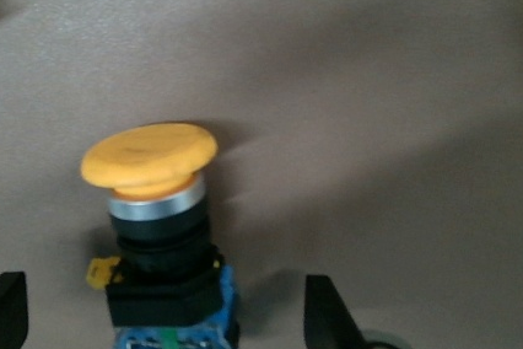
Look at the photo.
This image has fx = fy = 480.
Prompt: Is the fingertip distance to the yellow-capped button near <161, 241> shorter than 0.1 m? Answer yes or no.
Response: Yes

